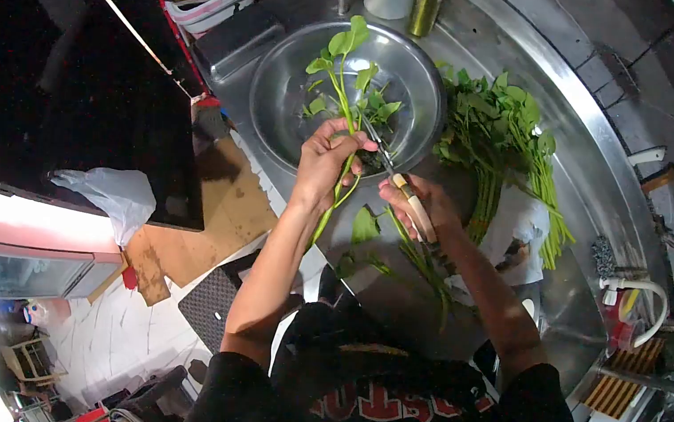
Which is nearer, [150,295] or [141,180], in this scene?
[141,180]

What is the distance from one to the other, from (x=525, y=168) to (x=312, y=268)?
40.61 inches

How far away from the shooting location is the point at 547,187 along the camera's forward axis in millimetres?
487

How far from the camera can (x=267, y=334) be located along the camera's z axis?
0.34 m

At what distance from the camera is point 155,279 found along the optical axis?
4.168ft

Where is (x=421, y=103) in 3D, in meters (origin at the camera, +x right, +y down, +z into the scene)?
(0.176, -0.223, 0.522)

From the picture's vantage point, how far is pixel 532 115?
546 millimetres

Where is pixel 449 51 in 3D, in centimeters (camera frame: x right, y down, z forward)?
(31.9, -45.0, 62.8)

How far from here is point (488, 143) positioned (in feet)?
1.65

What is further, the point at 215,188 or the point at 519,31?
the point at 215,188

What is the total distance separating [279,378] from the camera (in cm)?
49.1

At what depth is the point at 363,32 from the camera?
28.1 cm

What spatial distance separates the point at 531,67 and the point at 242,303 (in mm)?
750

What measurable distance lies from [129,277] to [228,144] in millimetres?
1034

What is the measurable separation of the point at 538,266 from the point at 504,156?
10.85 inches

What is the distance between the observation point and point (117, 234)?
546mm

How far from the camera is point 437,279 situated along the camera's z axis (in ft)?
1.70

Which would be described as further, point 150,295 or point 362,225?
point 150,295

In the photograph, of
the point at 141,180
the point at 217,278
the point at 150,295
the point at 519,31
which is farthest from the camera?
the point at 150,295

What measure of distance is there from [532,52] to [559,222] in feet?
1.39

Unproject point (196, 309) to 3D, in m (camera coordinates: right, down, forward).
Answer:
(-0.499, 0.357, 0.836)

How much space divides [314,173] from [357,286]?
0.975 ft

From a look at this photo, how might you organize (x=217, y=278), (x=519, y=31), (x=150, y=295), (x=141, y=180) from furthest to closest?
(x=150, y=295) > (x=217, y=278) > (x=141, y=180) > (x=519, y=31)
